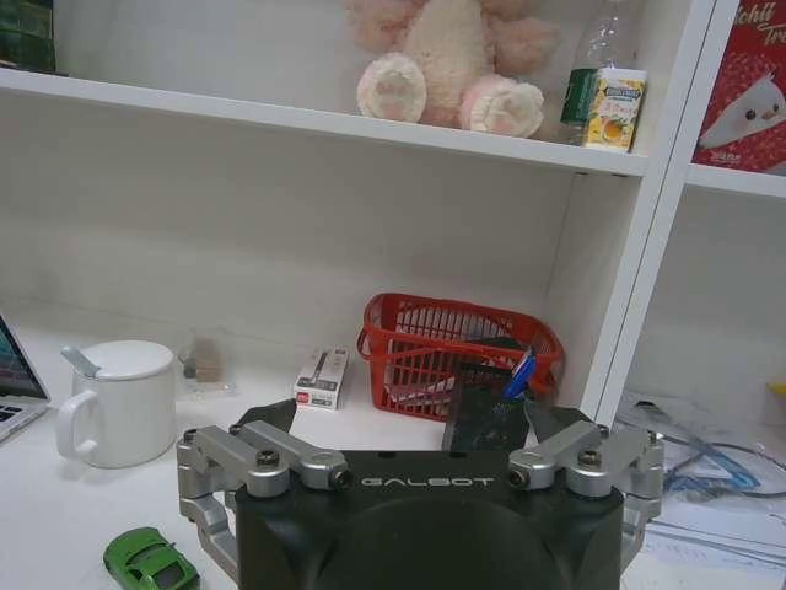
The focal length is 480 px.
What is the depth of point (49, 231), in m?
0.78
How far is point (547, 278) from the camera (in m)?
0.72
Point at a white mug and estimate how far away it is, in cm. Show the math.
Location: (116, 423)
Edges: (116, 342), (116, 467)
Apparent size = 467 − 342 = 125 px
True size ≈ 12.0 cm
Distance = focal length × true size ÷ apparent size = 480 × 12.0 ÷ 125 = 46.1 cm
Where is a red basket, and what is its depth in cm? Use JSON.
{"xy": [415, 341], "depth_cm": 56.3}
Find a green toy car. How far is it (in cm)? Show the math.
Location: (140, 559)
Edges: (103, 558), (184, 558)
Apparent size = 184 − 103 = 81 px
True size ≈ 6.0 cm
Distance = focal length × true size ÷ apparent size = 480 × 6.0 ÷ 81 = 35.6 cm
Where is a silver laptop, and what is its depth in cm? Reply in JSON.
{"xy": [22, 396], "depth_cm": 51.8}
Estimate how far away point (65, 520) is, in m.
0.38
